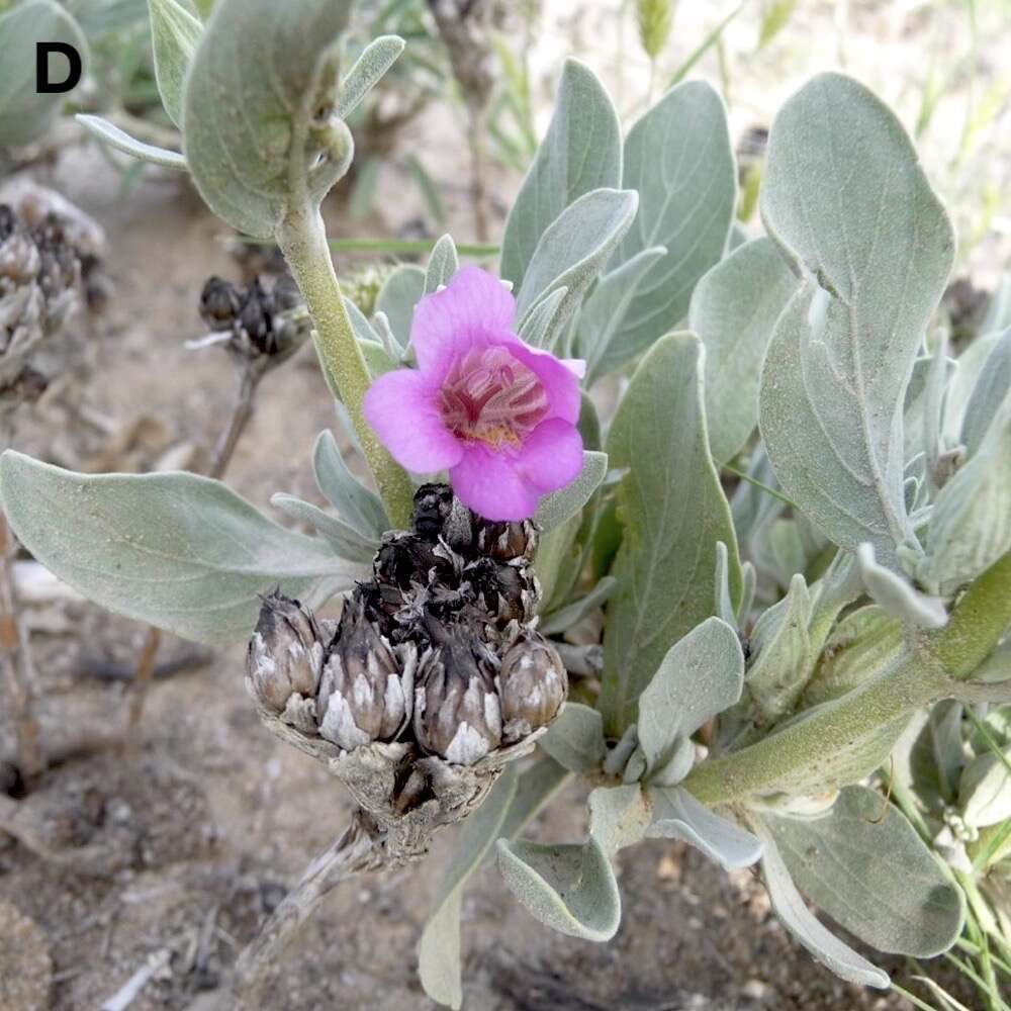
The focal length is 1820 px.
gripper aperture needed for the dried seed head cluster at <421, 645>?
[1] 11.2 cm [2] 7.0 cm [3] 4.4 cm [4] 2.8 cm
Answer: [4] 2.8 cm
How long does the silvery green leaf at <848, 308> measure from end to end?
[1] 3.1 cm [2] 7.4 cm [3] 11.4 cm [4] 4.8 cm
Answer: [4] 4.8 cm
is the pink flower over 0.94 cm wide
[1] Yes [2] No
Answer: [1] Yes
